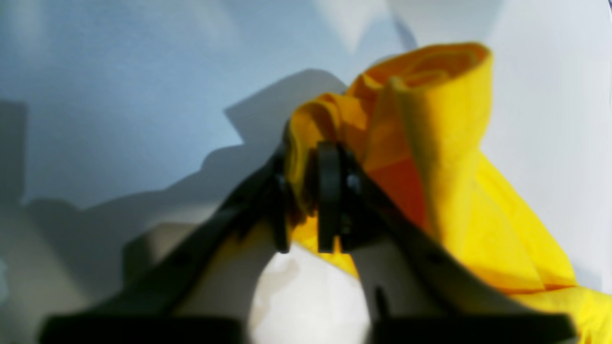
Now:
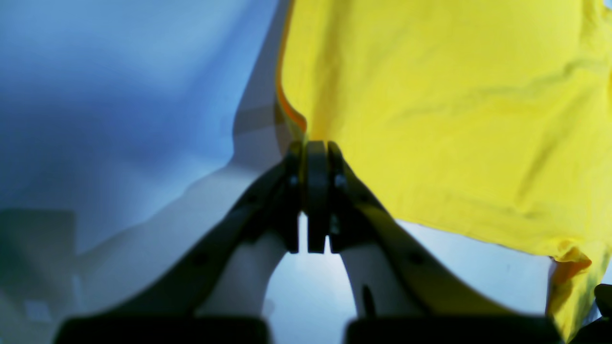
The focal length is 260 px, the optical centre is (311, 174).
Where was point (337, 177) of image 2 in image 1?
on the gripper
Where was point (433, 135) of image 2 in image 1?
out of view
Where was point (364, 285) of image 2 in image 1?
on the gripper
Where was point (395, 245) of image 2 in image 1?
on the gripper
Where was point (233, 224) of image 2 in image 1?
on the gripper
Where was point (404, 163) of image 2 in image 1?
out of view
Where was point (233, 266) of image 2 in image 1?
on the gripper
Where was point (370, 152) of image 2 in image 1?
out of view
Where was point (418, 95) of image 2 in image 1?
out of view
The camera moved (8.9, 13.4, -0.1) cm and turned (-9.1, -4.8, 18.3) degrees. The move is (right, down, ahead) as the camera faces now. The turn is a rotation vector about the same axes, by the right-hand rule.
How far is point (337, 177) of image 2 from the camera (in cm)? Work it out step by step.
Same point in image 1: it moves with the camera, so can't triangulate
Depth ~ 9.6 cm
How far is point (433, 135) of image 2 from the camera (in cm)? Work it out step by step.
Same point in image 1: out of view, so can't triangulate
Depth ~ 22.0 cm
